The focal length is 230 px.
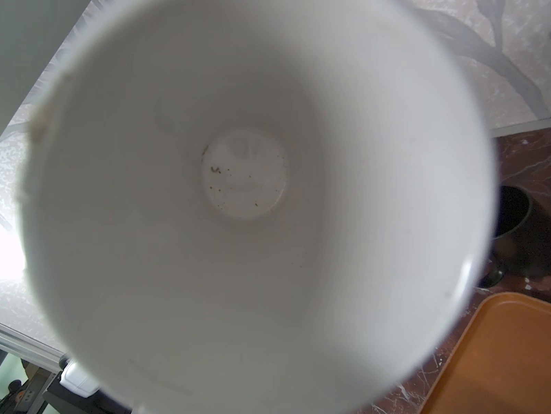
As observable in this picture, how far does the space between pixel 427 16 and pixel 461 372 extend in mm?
526

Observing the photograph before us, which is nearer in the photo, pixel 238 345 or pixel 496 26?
pixel 238 345

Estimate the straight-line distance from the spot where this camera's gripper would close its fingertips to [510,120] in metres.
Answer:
0.667

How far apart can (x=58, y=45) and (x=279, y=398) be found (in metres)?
0.855

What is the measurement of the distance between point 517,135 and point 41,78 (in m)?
1.058

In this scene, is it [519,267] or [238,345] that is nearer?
[238,345]

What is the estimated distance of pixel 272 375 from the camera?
0.067 metres

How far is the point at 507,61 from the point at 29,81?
1.013 metres

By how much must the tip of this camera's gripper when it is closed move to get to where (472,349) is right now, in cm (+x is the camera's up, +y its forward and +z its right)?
(-13.4, 26.3, 28.4)

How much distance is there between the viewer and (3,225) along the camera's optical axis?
0.545 m

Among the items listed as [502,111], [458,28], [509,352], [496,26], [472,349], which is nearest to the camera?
[509,352]

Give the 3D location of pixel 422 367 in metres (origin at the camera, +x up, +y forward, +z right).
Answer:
(-0.235, 0.391, 0.226)

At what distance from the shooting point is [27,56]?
1.699 feet

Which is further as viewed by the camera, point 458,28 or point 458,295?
point 458,28

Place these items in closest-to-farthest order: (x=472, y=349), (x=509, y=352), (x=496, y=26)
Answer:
(x=509, y=352)
(x=472, y=349)
(x=496, y=26)

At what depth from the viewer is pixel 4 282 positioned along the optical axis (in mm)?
553

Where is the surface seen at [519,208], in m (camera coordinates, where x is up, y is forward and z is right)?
(-0.002, 0.352, 0.323)

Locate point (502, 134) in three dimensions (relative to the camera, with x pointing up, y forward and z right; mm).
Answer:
(134, 513, 441)

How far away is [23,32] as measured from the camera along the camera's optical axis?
51.2cm

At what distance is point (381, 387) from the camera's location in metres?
0.055

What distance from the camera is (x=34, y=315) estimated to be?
578 mm

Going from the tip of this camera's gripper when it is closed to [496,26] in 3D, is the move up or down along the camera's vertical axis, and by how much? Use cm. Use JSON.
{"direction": "up", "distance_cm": 31.1}

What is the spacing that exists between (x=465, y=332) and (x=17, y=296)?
100.6 cm

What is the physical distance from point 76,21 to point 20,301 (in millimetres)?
726

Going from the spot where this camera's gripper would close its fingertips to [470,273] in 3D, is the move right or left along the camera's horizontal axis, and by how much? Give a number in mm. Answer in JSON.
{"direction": "right", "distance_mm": 51}

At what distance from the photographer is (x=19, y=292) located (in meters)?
0.564

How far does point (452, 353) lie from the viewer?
36.1 centimetres
